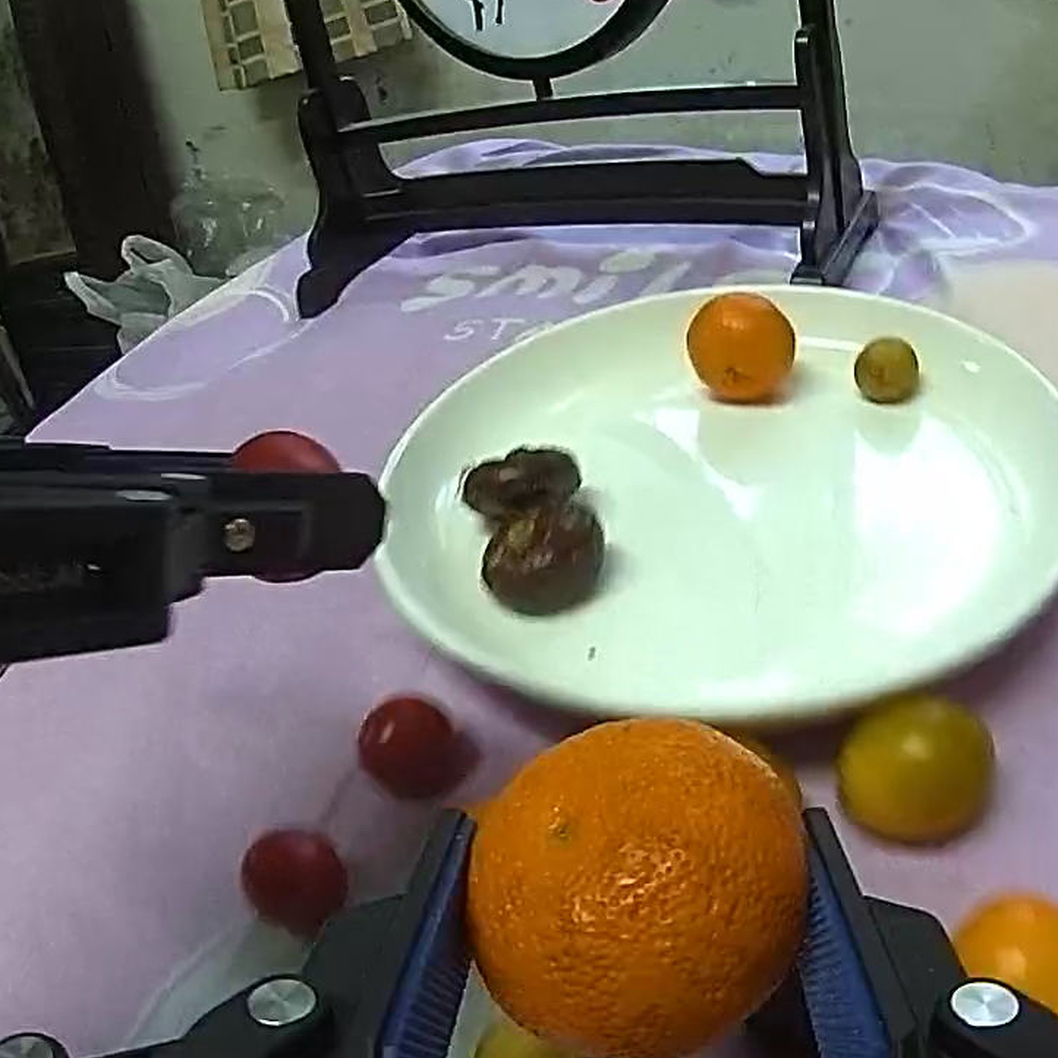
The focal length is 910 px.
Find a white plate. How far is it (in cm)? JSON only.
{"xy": [814, 554], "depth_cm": 30.4}
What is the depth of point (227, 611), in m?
0.341
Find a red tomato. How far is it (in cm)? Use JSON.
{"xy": [406, 746], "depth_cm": 25.3}
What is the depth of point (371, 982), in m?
0.079
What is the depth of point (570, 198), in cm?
52.2
